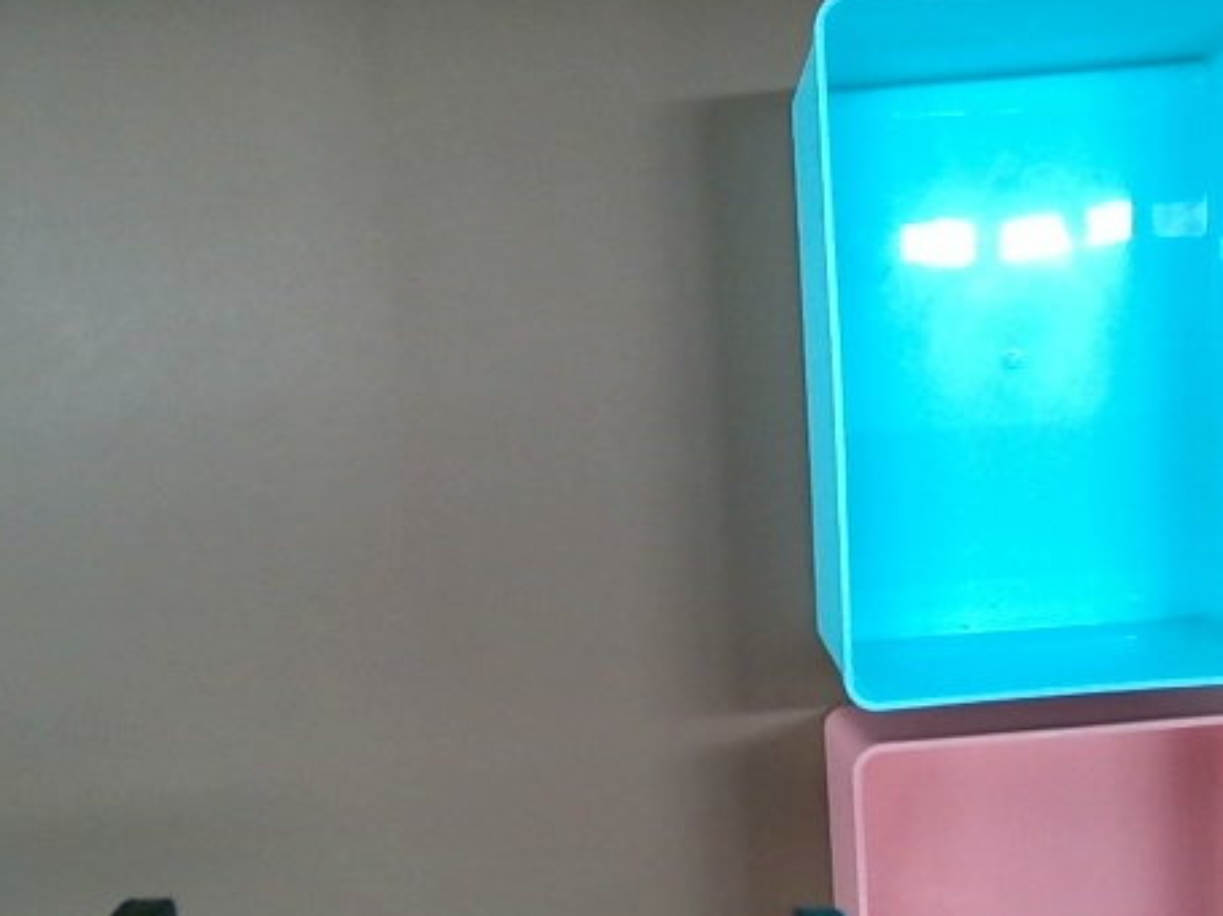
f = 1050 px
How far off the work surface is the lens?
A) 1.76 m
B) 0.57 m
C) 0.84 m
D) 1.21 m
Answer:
B
